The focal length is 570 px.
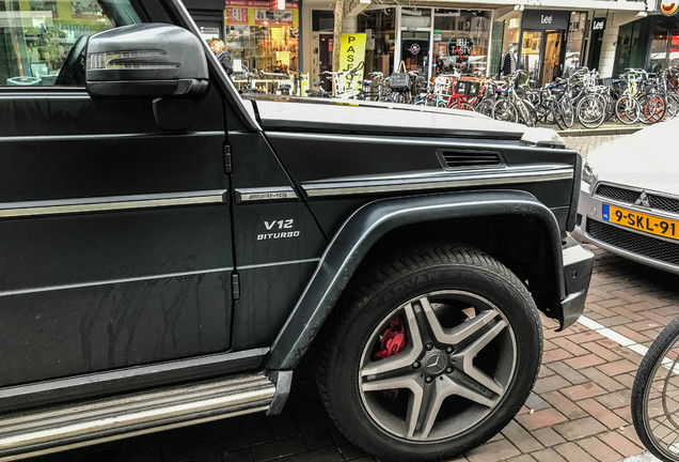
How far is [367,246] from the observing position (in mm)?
2139

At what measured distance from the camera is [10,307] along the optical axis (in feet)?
6.09

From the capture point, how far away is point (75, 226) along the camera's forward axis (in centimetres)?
186

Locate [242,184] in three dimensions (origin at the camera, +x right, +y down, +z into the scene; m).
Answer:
(-0.35, -0.17, 2.04)

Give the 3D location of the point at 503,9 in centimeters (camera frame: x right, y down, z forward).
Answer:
(546, -738, 1888)

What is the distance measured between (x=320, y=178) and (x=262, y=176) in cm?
23

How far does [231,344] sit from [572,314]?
5.41 feet

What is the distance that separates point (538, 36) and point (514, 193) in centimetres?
2047

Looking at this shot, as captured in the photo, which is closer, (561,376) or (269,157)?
(269,157)

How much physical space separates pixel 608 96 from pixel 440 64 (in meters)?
6.34

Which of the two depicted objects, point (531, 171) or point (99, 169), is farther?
point (531, 171)

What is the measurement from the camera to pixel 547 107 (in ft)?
46.0

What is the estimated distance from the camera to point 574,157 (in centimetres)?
270

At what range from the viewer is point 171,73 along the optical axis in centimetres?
170

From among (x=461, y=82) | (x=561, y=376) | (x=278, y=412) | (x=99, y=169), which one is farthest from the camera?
(x=461, y=82)

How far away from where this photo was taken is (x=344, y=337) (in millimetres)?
2260

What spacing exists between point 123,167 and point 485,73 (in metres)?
19.7

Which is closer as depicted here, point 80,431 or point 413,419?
point 80,431

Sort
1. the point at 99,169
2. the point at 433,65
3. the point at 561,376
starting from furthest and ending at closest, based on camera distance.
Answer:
the point at 433,65, the point at 561,376, the point at 99,169

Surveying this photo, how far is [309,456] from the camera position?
2674 mm

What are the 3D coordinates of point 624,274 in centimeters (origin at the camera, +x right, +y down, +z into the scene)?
(254, 39, 506)

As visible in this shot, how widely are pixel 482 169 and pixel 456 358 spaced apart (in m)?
0.83

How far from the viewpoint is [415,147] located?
2312mm
